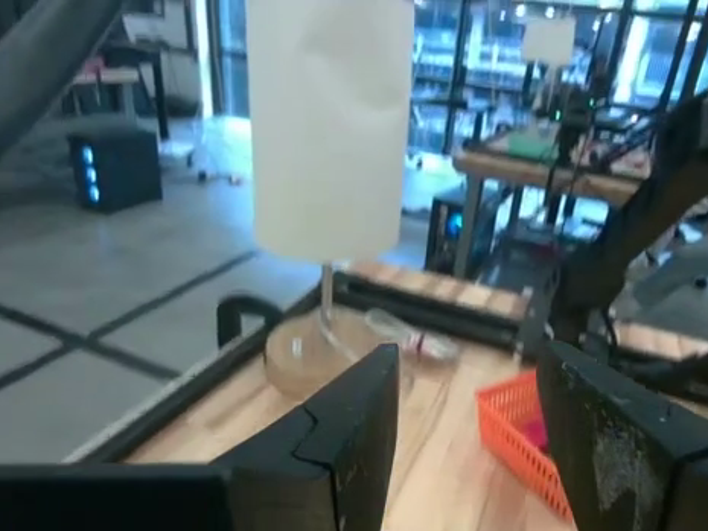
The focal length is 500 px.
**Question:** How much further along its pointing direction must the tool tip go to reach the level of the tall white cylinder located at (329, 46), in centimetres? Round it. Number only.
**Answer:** 36

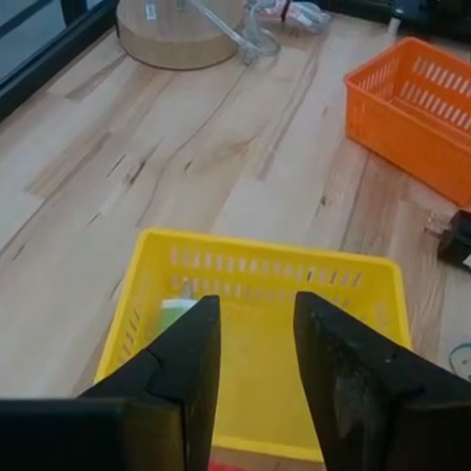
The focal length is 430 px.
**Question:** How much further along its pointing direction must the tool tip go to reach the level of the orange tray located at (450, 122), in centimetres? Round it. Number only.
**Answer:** 33

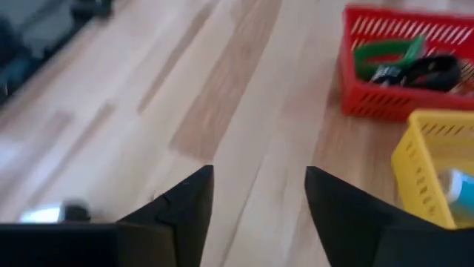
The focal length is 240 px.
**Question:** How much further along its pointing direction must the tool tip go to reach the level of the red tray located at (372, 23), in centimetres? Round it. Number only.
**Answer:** 19

